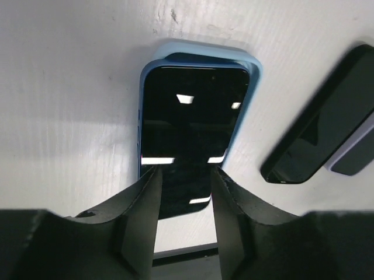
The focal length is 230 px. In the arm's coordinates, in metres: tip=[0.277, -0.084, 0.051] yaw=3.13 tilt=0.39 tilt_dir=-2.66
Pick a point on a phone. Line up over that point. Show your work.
Phone: at (187, 128)
Spot straight below the gripper: (176, 150)
Offset right in the image: about 0.008 m
Offset up in the image: about 0.018 m
Image right, in the arm's axes = (cos(yaw), sin(yaw)) = (cos(3.13), sin(3.13)) = (-1.000, 0.012)
Image up, in the arm's axes = (-sin(yaw), cos(yaw)) = (-0.012, -1.000)
Move = offset right * image right + offset up * image up = 0.008 * (-1.000, 0.012) + 0.018 * (-0.012, -1.000) = (-0.008, -0.018) m
Goal = tip + move = (0.277, -0.084) + (-0.008, -0.018) = (0.269, -0.102) m
Distance to move = sqrt((-0.008)^2 + (-0.018)^2) = 0.01970 m
Lined up before the move (within 0.02 m)? 0.01970 < 0.02, so yes
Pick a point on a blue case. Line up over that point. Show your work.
Blue case: at (255, 73)
Spot straight below the gripper: (176, 150)
Offset right in the image: about 0.058 m
Offset up in the image: about 0.047 m
Image right, in the arm's axes = (cos(yaw), sin(yaw)) = (cos(3.13), sin(3.13)) = (-1.000, 0.012)
Image up, in the arm's axes = (-sin(yaw), cos(yaw)) = (-0.012, -1.000)
Move = offset right * image right + offset up * image up = 0.058 * (-1.000, 0.012) + 0.047 * (-0.012, -1.000) = (-0.059, -0.046) m
Goal = tip + move = (0.277, -0.084) + (-0.059, -0.046) = (0.218, -0.130) m
Distance to move = sqrt((-0.059)^2 + (-0.046)^2) = 0.075 m
Lined up before the move (within 0.02 m)? 0.075 >= 0.02, so no
